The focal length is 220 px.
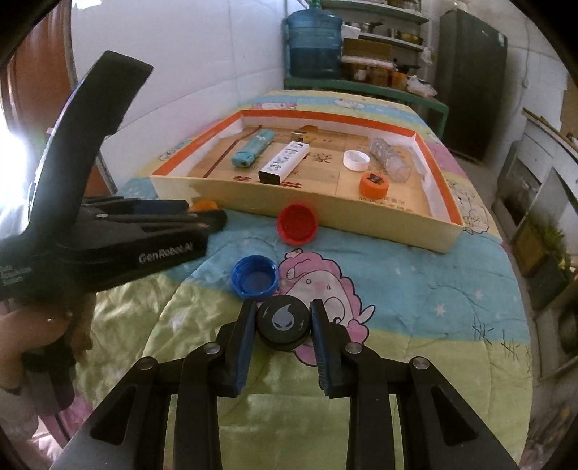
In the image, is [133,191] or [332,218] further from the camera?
[133,191]

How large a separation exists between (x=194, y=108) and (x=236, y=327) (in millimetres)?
453

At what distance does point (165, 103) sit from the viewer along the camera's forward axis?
285mm

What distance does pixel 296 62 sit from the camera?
0.799 meters

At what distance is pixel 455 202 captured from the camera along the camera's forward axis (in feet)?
0.500

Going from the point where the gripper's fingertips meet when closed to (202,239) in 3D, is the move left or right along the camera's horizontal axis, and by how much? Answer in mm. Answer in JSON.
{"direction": "left", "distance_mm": 44}

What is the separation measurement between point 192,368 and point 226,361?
0.013m

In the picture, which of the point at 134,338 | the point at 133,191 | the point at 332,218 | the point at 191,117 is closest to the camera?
the point at 134,338

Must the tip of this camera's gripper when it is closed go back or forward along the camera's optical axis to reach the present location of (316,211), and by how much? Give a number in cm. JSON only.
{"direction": "forward", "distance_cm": 4.0}

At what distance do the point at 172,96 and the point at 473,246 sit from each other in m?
0.492

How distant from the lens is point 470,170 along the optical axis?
134.0 cm

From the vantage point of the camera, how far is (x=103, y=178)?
22.2 cm

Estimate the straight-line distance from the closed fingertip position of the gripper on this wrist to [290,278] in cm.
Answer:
2.6

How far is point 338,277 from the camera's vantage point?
0.484 ft

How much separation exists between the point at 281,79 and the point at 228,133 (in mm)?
766

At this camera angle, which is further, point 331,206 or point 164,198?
point 164,198

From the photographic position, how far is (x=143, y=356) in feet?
0.369

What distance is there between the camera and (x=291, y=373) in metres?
0.109

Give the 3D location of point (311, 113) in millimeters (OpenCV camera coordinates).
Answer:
(42, -212, 306)

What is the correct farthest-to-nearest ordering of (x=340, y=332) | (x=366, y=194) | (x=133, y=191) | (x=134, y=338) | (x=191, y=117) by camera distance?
(x=191, y=117)
(x=133, y=191)
(x=366, y=194)
(x=134, y=338)
(x=340, y=332)

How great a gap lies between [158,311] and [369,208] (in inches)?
6.61

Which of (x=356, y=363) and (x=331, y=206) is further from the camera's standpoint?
(x=331, y=206)

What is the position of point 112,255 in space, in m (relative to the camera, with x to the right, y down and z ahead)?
(-0.066, 0.003, 0.067)

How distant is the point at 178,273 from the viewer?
0.155m

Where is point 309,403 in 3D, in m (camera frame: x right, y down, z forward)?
(0.013, 0.083, 0.097)

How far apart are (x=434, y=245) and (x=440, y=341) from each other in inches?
3.14

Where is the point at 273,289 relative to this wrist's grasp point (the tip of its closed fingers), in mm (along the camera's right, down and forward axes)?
(-8, -11, 6)
